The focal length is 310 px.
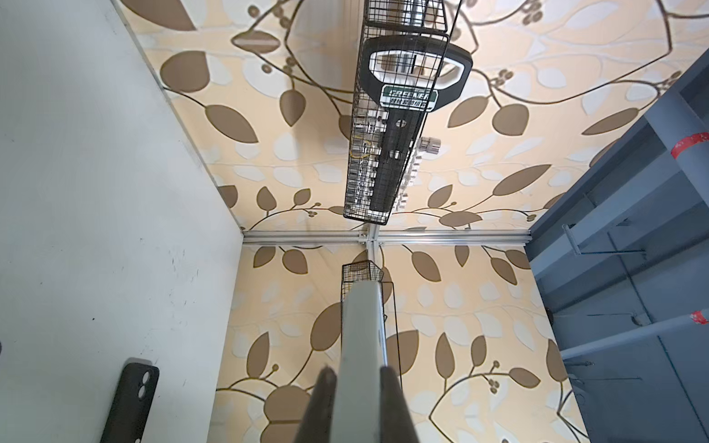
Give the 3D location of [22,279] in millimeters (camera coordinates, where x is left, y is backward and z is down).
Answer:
(319, -293, 51)

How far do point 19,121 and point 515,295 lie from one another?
1.10 metres

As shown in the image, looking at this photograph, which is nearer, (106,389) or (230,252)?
(106,389)

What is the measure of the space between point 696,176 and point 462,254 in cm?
143.6

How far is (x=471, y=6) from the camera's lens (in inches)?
17.68

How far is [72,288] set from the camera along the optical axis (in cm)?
34.7

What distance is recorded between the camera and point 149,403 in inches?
18.74

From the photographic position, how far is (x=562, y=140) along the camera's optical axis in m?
0.68

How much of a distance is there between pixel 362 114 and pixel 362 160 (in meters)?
0.08

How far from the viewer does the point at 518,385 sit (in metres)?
0.83

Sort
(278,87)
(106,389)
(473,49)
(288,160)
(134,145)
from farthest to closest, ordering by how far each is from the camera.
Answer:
(288,160)
(278,87)
(473,49)
(134,145)
(106,389)

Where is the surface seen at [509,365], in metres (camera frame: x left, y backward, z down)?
(-0.431, -0.851, 0.372)

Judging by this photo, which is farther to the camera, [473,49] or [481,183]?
[481,183]

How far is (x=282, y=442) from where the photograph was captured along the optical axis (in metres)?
0.76

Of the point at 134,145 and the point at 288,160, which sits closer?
the point at 134,145

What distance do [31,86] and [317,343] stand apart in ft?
2.48

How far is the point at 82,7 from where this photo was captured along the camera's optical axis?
1.159 ft

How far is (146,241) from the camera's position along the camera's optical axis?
478 millimetres

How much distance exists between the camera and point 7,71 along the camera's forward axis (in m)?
0.28

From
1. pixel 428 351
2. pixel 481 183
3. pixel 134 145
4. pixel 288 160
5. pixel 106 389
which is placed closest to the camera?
pixel 106 389

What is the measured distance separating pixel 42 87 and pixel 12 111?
0.137ft

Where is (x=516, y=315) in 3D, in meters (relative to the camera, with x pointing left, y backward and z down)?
(-0.487, -0.920, 0.263)

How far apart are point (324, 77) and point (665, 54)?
1.950 ft
